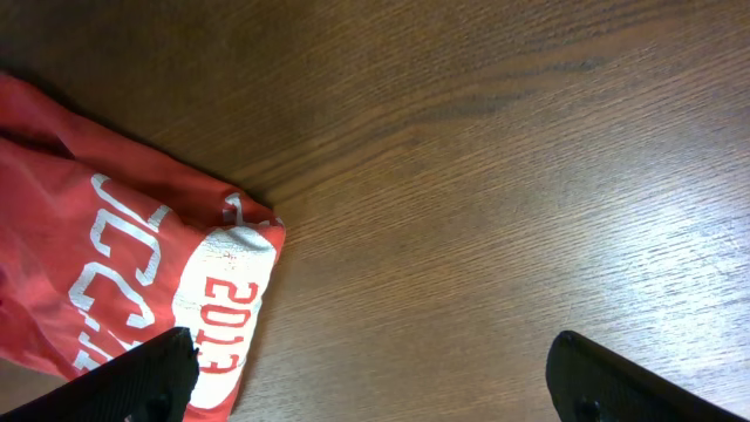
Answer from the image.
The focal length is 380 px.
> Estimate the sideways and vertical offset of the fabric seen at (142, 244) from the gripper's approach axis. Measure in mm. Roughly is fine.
Left 130 mm / down 35 mm
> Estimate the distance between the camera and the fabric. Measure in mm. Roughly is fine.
About 213 mm
